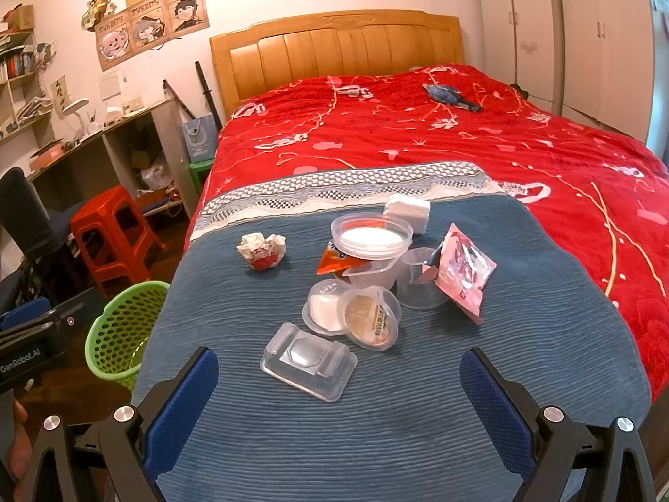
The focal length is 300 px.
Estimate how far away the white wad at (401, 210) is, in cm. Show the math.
Real span ≈ 6.3 cm
Endpoints: (385, 206), (428, 219)
Span in the image = sqrt((428 - 385)^2 + (219 - 206)^2) = 45 px
Depth = focal length * real span / span in the image = 300 * 6.3 / 45 = 42.0 cm
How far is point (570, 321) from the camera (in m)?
0.26
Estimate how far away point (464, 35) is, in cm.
169.7
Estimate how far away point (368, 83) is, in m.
1.47
